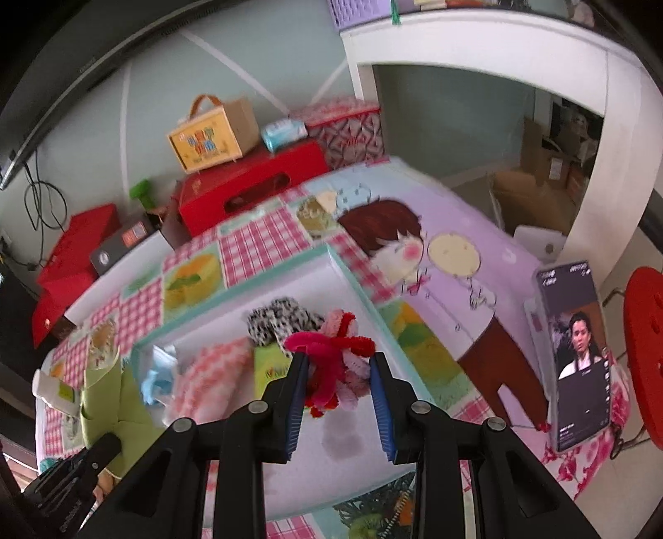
So how much further back is the surface at x=214, y=413 than the surface at x=359, y=485, then? Answer in cm. Answer in JSON.
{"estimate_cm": 2.7}
How far from the camera would you say the surface at x=376, y=166 is? Answer in cm. Answer in JSON.
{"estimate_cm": 41.9}
Which sits closer to the camera, the tray at pixel x=339, y=267 or the surface at x=456, y=350, in this frame? Answer in JSON.
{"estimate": "surface at x=456, y=350"}
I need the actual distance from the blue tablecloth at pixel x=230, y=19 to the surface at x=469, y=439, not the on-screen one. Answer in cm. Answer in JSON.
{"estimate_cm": null}
